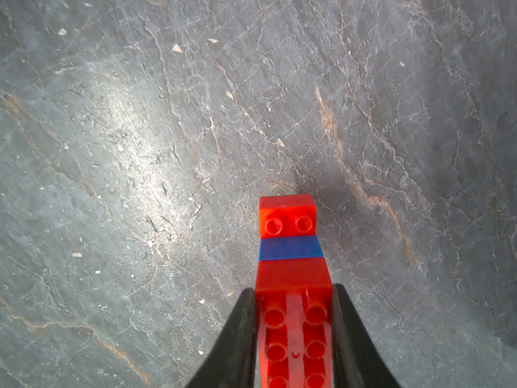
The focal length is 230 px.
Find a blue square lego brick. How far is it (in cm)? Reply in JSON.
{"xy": [302, 246], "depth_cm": 11.4}
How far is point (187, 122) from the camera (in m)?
0.16
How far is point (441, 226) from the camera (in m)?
0.20
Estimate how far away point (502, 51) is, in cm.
17.2
